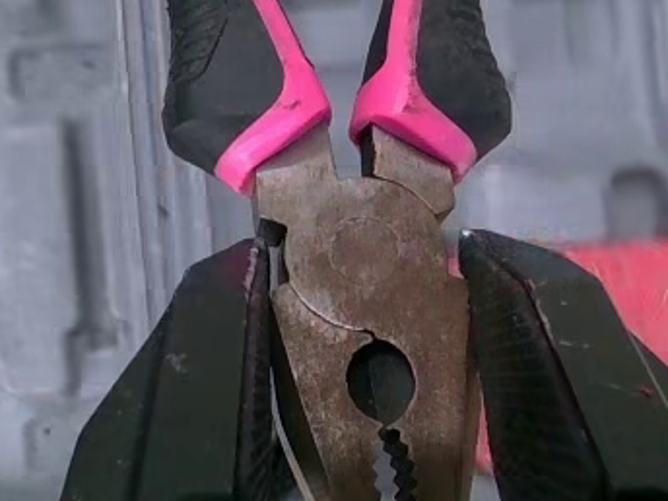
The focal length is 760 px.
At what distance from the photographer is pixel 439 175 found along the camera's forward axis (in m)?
0.10

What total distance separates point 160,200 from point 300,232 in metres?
0.09

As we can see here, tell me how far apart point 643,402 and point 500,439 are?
24mm

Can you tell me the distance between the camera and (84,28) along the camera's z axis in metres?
0.18

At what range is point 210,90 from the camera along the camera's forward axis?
10.0 centimetres

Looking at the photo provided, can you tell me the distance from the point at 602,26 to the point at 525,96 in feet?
0.08

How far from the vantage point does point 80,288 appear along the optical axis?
0.18 m

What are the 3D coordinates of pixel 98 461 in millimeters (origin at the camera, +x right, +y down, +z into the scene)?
(-20, 17, 63)

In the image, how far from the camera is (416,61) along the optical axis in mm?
104

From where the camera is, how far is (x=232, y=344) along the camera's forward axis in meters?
0.07

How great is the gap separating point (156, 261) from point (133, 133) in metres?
0.03

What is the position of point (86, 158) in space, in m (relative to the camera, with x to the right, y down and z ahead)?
(-0.059, -0.022, 0.179)

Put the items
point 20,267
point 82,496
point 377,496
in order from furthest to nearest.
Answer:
point 20,267 → point 377,496 → point 82,496

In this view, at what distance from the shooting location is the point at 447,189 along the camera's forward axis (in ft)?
0.34

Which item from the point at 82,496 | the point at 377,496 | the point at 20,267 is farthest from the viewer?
the point at 20,267

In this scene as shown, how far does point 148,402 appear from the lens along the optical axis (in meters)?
0.07

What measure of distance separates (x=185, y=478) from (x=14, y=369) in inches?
5.28

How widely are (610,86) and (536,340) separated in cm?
13.0

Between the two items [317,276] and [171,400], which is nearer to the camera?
[171,400]

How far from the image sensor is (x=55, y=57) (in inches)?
7.11

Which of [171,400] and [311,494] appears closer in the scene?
[171,400]

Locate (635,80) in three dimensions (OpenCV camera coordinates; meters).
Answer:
(0.073, -0.041, 0.184)

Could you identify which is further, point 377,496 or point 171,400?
point 377,496
